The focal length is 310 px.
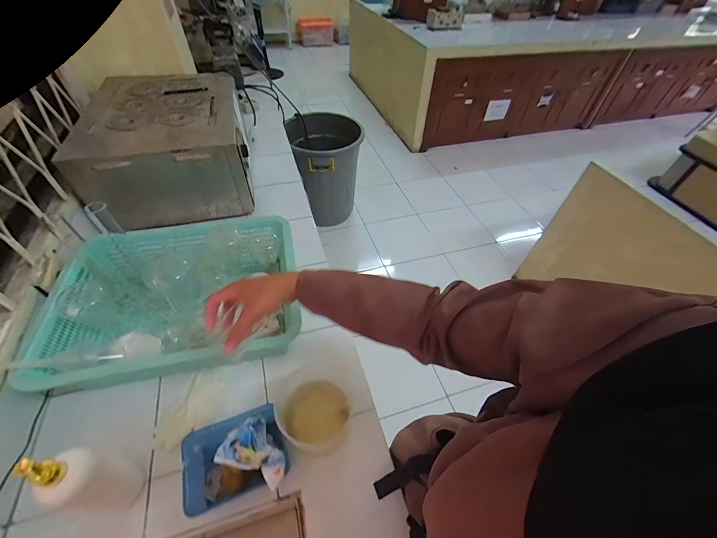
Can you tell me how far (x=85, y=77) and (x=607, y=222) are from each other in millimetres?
2025

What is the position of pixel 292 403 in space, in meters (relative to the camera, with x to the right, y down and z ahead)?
(-0.122, 0.247, 0.563)

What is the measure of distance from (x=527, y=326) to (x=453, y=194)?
228.5 centimetres

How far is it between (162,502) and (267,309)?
408mm

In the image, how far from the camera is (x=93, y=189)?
2.523 ft

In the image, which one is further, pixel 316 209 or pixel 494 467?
pixel 316 209

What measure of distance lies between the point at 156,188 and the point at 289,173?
1.369 feet

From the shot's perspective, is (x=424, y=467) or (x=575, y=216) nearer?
(x=424, y=467)

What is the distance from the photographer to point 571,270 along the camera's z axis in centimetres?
150.2

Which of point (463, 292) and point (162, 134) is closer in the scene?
point (463, 292)

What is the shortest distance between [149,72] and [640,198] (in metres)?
1.870

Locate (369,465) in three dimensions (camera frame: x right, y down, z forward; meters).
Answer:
(0.019, 0.339, 0.527)

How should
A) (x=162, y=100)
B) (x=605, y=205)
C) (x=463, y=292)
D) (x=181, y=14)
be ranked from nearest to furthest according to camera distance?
(x=463, y=292) < (x=162, y=100) < (x=605, y=205) < (x=181, y=14)

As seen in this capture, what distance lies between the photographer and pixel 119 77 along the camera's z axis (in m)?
1.040

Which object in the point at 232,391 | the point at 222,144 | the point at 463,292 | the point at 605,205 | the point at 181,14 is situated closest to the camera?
the point at 463,292

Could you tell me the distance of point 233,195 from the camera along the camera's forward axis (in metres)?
0.888

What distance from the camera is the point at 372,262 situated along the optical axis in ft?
7.131

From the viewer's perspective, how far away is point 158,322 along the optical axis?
69.9 cm

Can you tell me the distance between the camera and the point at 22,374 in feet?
1.627

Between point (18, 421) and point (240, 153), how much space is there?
2.341 ft

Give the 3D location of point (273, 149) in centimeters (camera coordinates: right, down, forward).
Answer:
(-35.0, -48.9, 125.2)

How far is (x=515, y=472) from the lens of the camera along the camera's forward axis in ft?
0.665

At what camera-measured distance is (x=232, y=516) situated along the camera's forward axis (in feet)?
1.617
